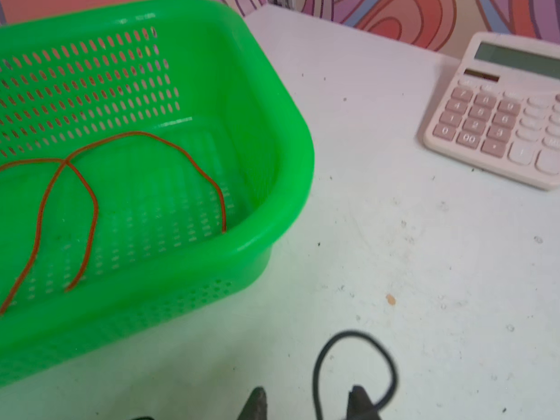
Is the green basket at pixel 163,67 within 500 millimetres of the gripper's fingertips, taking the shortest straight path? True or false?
True
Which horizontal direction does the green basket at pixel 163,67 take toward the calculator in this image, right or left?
Right
